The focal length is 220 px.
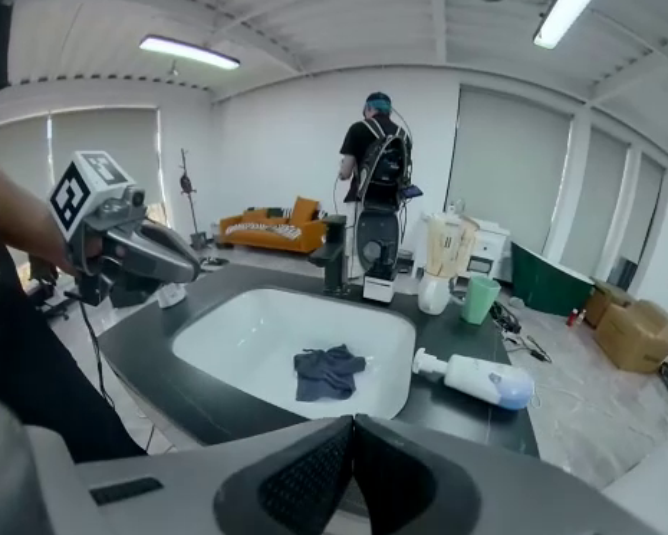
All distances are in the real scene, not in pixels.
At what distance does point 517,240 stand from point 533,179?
0.867 meters

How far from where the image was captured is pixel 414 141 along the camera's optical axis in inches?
101.67

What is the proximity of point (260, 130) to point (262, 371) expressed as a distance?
3999mm

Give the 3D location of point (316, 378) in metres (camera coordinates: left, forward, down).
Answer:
(0.041, 0.426, 0.237)

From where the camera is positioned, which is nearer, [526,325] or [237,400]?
[237,400]

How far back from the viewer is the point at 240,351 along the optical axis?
0.475 m

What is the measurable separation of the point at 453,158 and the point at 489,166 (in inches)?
18.94

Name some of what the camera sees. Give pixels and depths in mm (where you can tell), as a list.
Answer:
- bottle (473,380): 223 mm
- person (365,135)

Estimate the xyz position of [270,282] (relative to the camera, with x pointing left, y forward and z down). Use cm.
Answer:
(17.5, 59.4, 3.9)

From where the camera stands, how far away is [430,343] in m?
0.359

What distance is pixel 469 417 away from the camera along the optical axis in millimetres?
205

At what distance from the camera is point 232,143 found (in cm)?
362.2

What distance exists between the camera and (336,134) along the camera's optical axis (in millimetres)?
2970

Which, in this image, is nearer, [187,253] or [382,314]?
[187,253]

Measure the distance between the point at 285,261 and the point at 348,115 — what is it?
2.222m

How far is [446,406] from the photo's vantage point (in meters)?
0.227

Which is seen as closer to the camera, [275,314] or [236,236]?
[275,314]

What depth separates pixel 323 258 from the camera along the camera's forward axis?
1.356 ft
